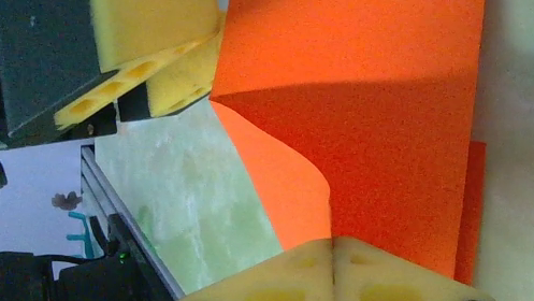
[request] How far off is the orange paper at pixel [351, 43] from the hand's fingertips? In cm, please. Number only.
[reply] 6.7
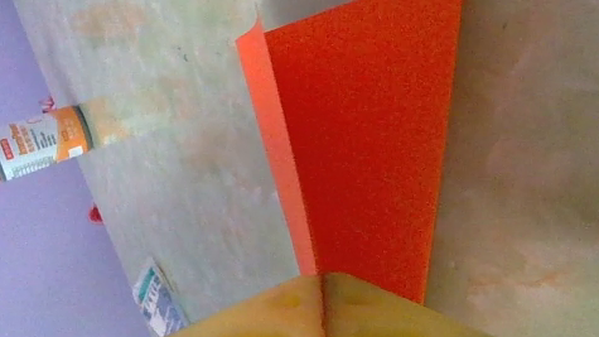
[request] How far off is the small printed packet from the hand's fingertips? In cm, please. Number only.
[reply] 40.8
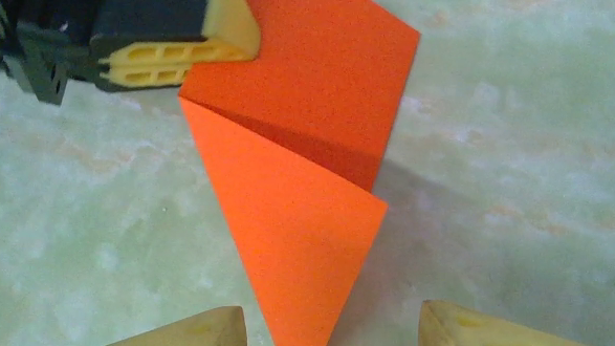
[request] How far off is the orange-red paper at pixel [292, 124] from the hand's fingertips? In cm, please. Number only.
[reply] 11.2
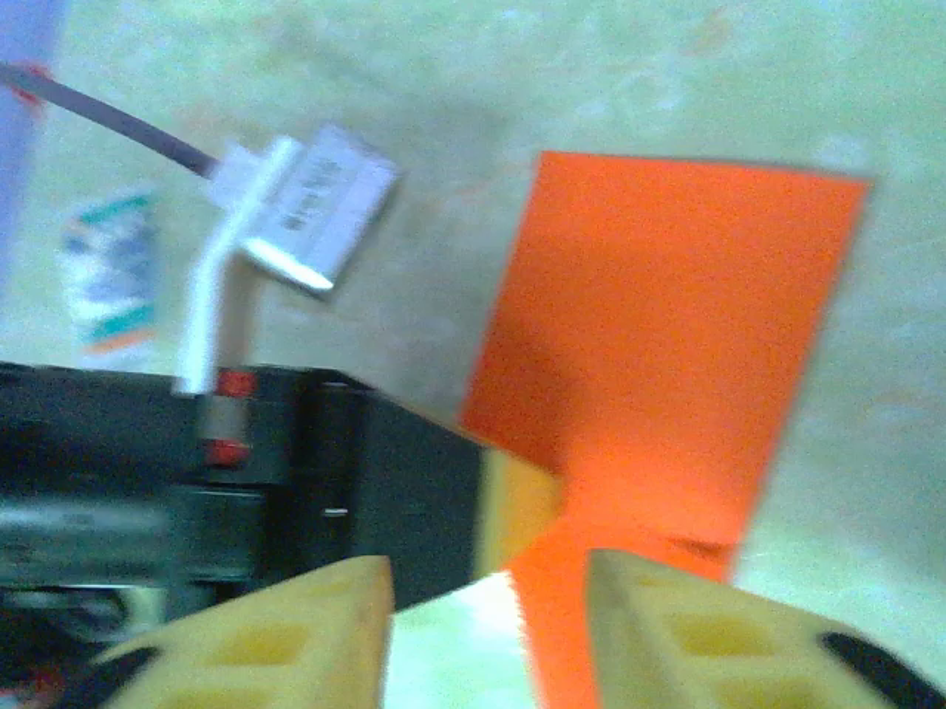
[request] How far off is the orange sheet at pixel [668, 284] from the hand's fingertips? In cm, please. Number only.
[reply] 11.0
